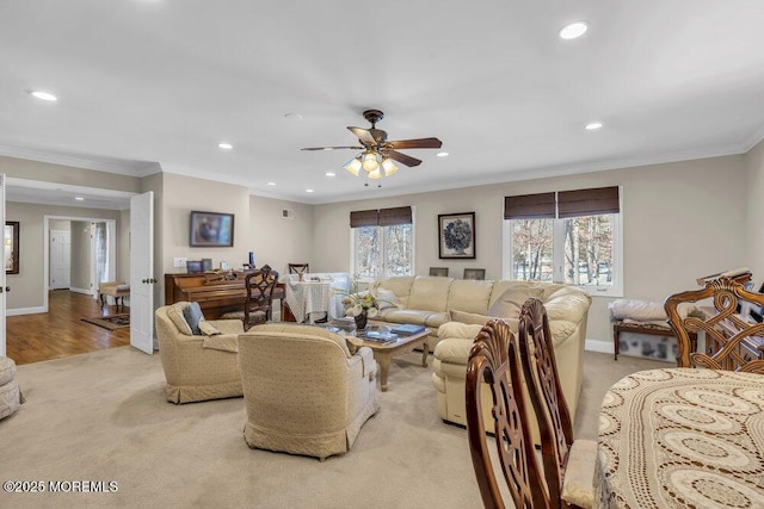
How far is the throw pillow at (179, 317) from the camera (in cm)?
322.9
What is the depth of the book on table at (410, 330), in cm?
403.1
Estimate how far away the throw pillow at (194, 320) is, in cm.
336.3
